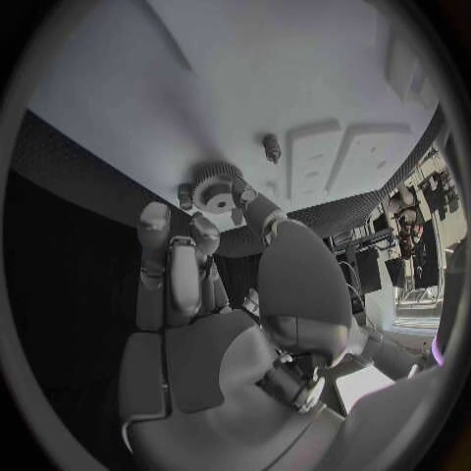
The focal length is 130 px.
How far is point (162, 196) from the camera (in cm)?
15.8
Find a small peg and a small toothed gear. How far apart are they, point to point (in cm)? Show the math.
Small peg: at (272, 147), depth ≈ 9.7 cm
Small toothed gear: at (216, 185), depth ≈ 13.1 cm
Offset across the image ≈ 5.2 cm
Depth offset = 13.1 - 9.7 = 3.4 cm
Straight-line distance = √(offset across the image² + depth offset²) = √(5.2² + 3.4²) = 6.2 cm
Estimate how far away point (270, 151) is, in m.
0.10
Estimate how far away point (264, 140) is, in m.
0.10
